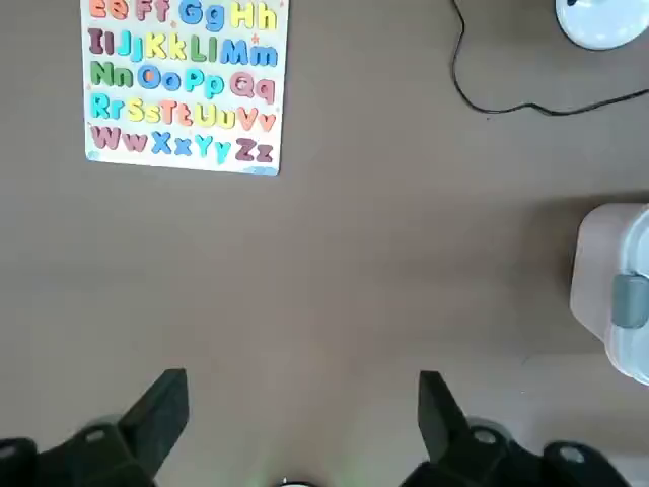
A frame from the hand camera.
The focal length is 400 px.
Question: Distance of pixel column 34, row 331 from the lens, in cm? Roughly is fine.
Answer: 67 cm.

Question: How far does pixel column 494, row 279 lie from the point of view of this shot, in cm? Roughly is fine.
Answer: 62 cm.

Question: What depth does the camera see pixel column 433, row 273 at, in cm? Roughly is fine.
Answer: 63 cm.

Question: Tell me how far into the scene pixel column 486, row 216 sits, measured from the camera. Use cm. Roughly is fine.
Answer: 60 cm.

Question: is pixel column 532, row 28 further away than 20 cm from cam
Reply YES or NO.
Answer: YES.

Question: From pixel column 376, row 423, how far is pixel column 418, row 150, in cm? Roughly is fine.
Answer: 47 cm.

